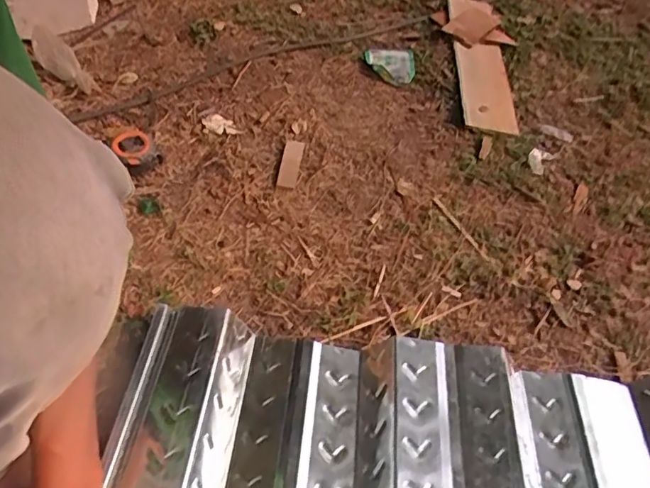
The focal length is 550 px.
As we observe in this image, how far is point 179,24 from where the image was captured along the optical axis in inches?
42.21

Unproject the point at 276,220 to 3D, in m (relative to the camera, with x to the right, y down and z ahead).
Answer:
(-0.073, -0.035, 0.818)

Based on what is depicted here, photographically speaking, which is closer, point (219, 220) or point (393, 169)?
point (219, 220)

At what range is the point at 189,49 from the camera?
103.3 centimetres

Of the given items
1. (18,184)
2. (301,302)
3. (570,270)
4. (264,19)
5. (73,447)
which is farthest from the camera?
(264,19)

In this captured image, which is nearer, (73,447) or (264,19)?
(73,447)

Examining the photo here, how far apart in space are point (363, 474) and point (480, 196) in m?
0.484

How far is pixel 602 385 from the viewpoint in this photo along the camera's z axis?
0.682 m

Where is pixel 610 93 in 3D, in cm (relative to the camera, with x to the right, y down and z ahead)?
(57.7, -30.5, 110.7)

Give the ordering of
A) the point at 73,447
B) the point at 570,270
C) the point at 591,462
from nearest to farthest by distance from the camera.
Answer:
1. the point at 73,447
2. the point at 591,462
3. the point at 570,270

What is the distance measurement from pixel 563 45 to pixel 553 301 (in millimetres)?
648

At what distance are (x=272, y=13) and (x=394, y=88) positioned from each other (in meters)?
0.314

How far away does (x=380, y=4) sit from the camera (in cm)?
117.2

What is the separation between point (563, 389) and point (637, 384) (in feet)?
0.334

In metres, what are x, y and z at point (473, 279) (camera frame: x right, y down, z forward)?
(0.214, 0.051, 0.789)

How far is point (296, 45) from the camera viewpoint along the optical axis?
1.075 meters

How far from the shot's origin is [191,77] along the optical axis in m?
0.986

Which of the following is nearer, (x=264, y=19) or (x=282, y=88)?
(x=282, y=88)

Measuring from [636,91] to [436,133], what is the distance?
46.2cm

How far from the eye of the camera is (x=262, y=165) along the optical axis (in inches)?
34.74

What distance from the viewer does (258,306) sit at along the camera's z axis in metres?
0.721

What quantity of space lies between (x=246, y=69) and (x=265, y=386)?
1.996ft

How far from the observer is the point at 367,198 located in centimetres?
86.4
